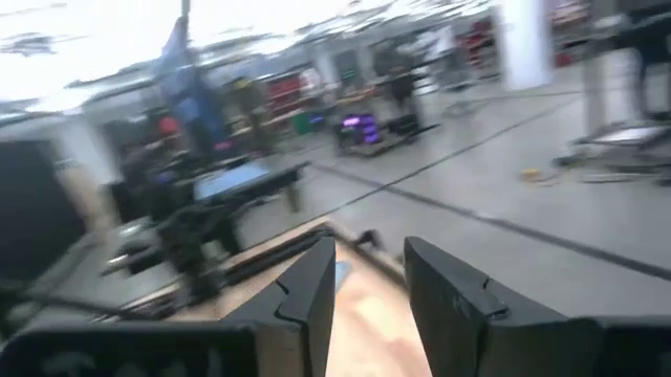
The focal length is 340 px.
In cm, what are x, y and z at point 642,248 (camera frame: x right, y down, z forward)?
(155.8, 30.0, 171.0)

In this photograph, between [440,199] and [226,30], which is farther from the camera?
[226,30]

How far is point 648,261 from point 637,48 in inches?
69.13

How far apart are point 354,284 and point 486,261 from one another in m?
1.536

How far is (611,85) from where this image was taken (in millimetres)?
4035

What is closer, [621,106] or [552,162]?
[552,162]

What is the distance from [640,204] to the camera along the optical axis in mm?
2050

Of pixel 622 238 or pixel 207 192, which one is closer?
pixel 207 192

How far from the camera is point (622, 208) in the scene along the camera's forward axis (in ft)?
6.787

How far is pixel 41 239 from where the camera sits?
7.030ft

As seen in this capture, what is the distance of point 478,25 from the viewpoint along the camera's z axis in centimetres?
538.9

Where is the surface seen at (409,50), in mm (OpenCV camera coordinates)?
(1077, -2055, 4986)

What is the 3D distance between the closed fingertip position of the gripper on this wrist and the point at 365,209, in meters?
3.063

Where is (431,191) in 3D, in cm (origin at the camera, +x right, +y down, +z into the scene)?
(87.4, 1.1, 312.0)

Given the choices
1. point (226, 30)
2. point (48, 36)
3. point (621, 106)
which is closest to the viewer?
point (621, 106)

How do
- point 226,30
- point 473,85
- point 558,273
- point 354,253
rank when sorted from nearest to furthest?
point 354,253 → point 558,273 → point 226,30 → point 473,85

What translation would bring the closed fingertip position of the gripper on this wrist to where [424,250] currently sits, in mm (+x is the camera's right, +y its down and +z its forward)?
(13, -2, -17)

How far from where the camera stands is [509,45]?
16.770 ft

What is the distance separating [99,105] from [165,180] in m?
4.637

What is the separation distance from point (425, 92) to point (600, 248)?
14.310 ft

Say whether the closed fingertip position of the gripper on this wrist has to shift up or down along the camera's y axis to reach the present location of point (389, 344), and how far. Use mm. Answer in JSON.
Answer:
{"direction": "down", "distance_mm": 227}

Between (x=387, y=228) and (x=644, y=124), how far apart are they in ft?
7.735

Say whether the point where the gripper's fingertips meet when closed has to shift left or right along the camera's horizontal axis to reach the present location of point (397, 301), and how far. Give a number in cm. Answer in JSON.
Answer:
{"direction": "right", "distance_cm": 10.3}

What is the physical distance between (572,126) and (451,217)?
210.7 centimetres

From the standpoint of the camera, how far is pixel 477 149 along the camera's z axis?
12.347ft

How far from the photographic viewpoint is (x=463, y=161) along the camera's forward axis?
11.654ft

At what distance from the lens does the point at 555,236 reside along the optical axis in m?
2.012
